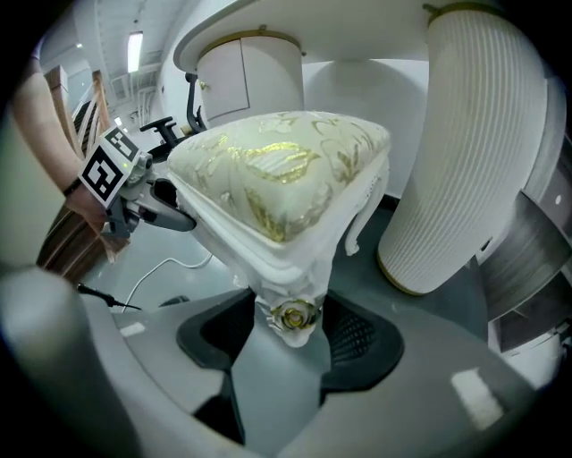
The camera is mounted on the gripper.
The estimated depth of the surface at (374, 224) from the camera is 57 centimeters.
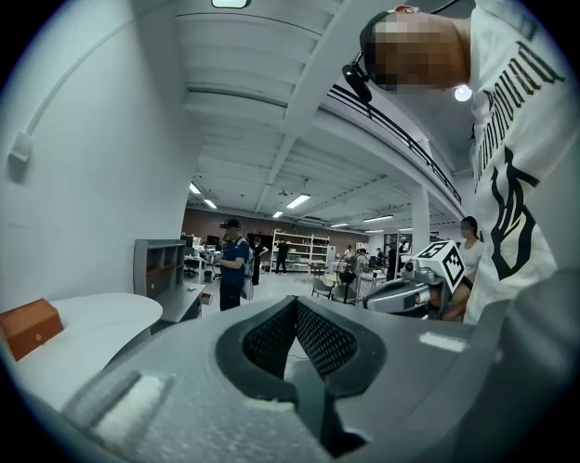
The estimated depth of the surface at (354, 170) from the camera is 226 centimeters.
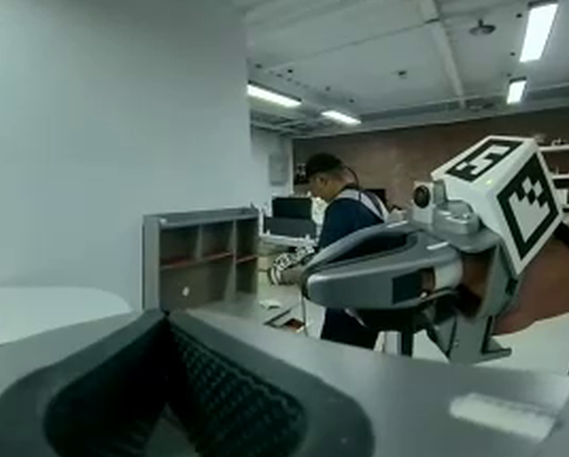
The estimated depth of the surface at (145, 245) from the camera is 163 centimeters.
